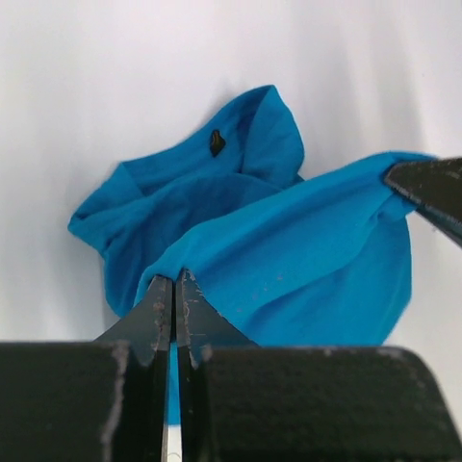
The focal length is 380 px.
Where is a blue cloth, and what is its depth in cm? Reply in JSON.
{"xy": [302, 262], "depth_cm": 18.3}
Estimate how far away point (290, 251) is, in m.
0.181
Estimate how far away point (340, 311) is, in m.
0.224
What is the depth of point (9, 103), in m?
0.252
